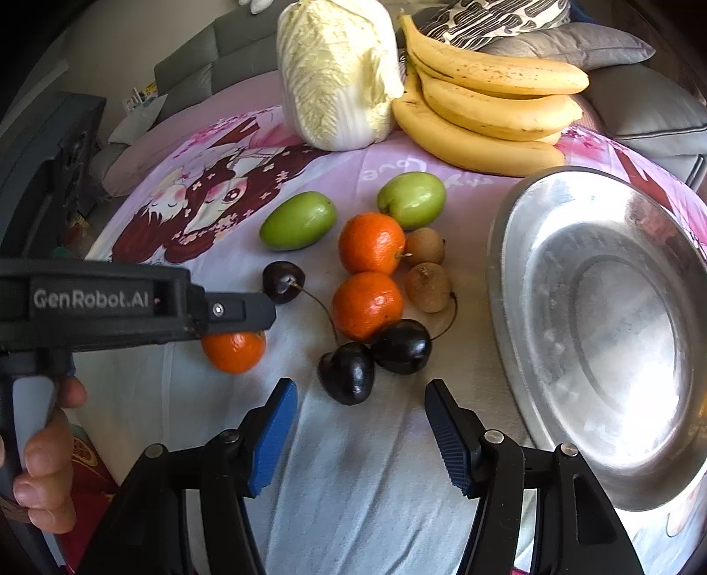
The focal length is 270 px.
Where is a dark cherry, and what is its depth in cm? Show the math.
Location: (401, 346)
Endpoints: (374, 360), (430, 336)
Apparent size = √((430 - 374)² + (360 - 336)²) = 61 px
Physical size ≈ 2.7 cm
Depth = focal length × physical size / apparent size = 270 × 2.7 / 61 = 12.0 cm
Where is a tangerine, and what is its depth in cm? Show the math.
Location: (366, 302)
Endpoints: (335, 323), (395, 284)
Apparent size = √((395 - 335)² + (323 - 284)²) = 72 px
Physical size ≈ 3.5 cm
Depth = focal length × physical size / apparent size = 270 × 3.5 / 72 = 13.1 cm
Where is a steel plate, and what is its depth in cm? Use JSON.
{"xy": [575, 296], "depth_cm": 12.6}
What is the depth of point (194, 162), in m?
0.31
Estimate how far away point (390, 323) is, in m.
0.13
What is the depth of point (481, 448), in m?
0.07
